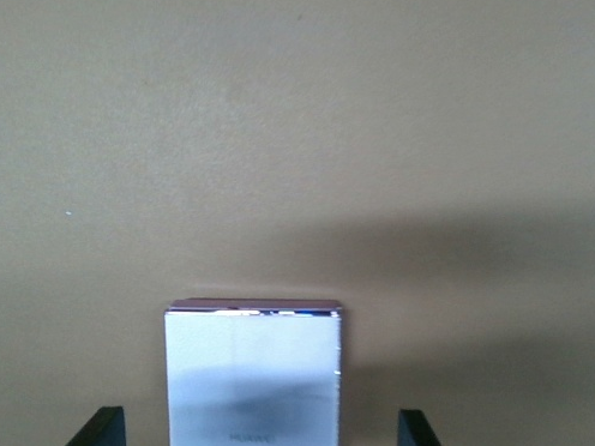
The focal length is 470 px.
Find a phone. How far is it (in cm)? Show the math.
Location: (253, 401)
Endpoints: (167, 398), (338, 398)
Apparent span = 338 − 167 = 171 px
Actual span ≈ 7.4 cm
Depth = focal length × actual span ÷ apparent span = 470 × 7.4 ÷ 171 = 20.3 cm
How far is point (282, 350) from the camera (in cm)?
19.5
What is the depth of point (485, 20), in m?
0.18
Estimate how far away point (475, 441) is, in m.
0.21
